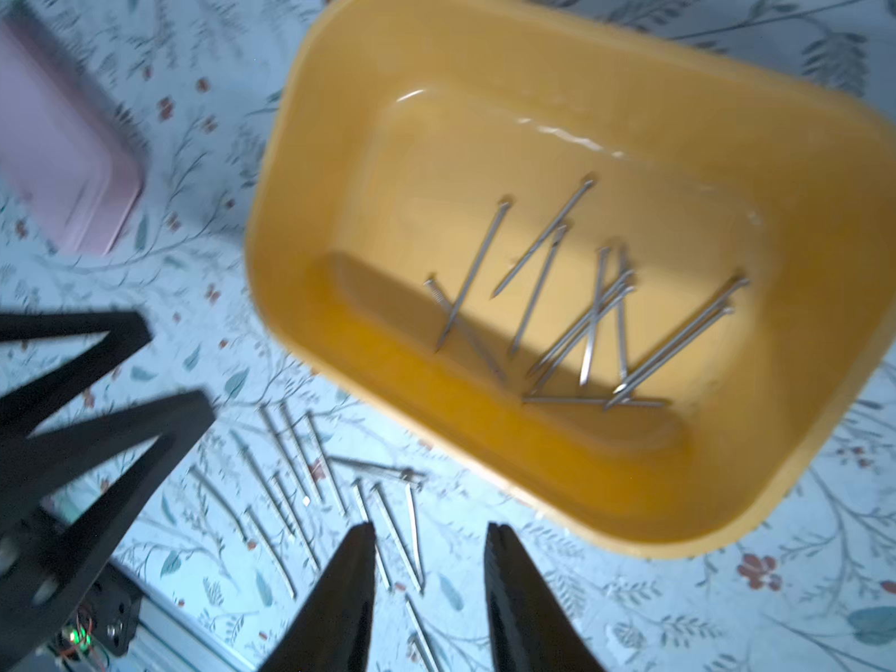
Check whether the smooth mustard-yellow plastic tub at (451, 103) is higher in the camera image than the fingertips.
yes
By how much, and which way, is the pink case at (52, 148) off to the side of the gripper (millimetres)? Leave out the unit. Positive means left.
+298
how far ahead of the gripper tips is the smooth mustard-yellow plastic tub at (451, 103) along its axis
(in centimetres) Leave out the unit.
18.2
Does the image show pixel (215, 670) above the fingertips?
no
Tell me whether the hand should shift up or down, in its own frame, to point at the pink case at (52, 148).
up
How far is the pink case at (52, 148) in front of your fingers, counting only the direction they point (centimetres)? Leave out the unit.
25.3
